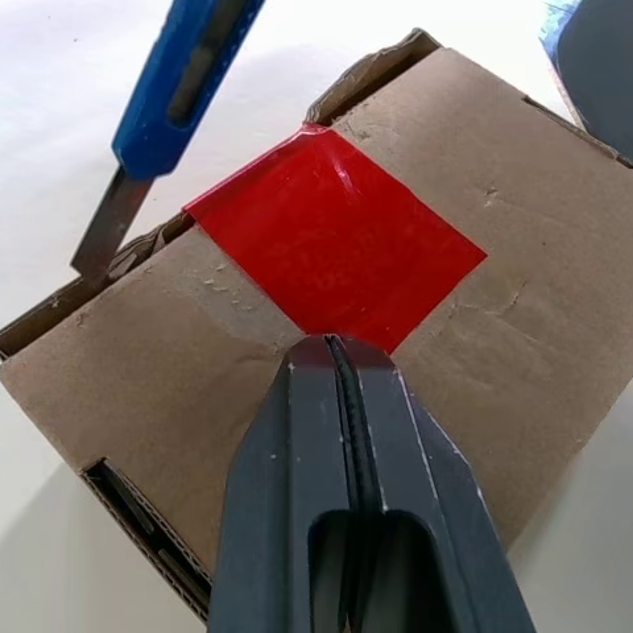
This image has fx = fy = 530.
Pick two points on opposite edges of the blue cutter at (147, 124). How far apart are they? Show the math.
Physical span ≈ 1.2 cm
Opposite edges: (125, 113), (186, 145)
Span in pixels = √((186 − 125)² + (145 − 113)²) = 69 px
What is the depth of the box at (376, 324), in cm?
11.5
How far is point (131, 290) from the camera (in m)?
0.110
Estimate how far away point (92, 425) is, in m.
0.096
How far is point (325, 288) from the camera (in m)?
0.115
